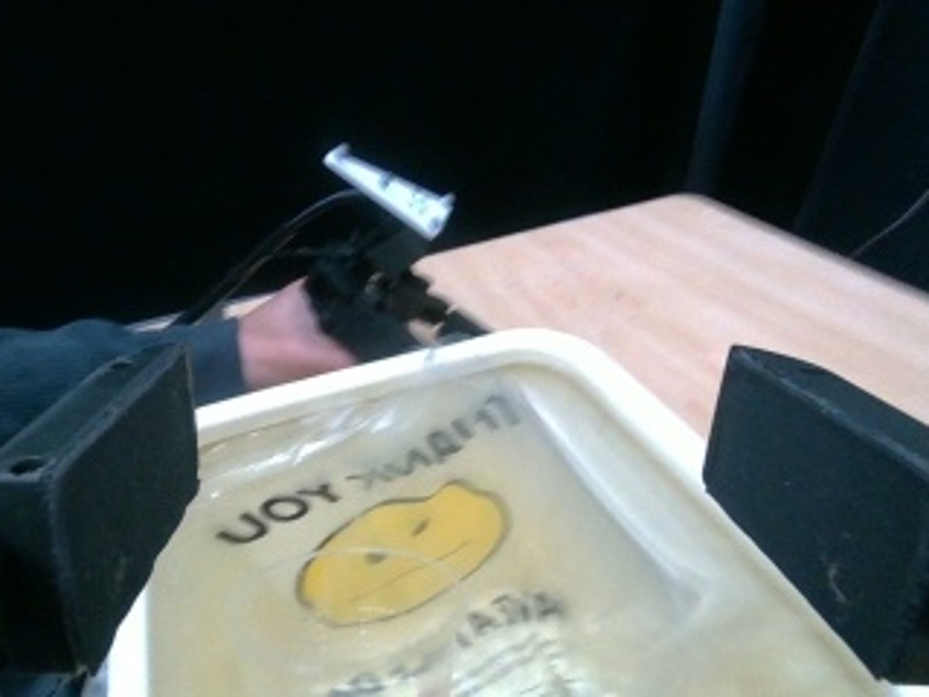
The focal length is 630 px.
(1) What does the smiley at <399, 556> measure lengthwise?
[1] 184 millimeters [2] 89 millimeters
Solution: [2] 89 millimeters
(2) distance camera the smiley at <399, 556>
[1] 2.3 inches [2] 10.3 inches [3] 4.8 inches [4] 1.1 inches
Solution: [2] 10.3 inches
